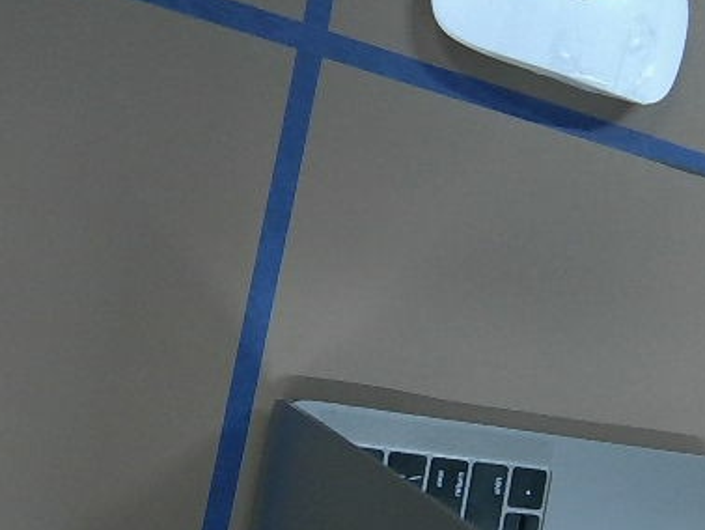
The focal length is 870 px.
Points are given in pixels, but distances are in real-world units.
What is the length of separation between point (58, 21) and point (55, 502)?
0.549ft

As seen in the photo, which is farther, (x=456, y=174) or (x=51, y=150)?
(x=456, y=174)

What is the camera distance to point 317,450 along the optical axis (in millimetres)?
279

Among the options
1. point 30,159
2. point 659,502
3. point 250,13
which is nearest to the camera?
point 30,159

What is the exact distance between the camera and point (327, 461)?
27.1cm

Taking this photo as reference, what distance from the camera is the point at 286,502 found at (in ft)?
0.971

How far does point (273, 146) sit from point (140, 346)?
88mm

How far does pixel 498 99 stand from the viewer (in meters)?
0.353

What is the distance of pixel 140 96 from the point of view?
31.3 cm

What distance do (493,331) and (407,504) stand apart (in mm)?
150

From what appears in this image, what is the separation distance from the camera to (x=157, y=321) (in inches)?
12.39

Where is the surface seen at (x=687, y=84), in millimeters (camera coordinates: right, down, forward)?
(143, -77, 378)

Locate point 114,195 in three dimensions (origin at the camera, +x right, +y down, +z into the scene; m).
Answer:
(-0.084, -0.024, 0.310)

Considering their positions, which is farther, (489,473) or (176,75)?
(489,473)

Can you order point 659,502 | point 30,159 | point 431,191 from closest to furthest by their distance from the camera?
point 30,159, point 431,191, point 659,502

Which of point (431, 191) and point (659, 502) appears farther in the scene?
point (659, 502)

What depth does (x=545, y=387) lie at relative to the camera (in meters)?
0.362

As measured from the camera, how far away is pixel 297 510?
0.936ft

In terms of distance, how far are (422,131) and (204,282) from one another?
0.104 metres

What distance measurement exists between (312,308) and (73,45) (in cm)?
12.5

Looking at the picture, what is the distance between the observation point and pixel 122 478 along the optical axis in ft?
1.020

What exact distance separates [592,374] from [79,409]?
21.0cm

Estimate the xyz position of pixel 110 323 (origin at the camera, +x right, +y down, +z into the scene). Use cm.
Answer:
(-8.6, 2.1, 31.0)
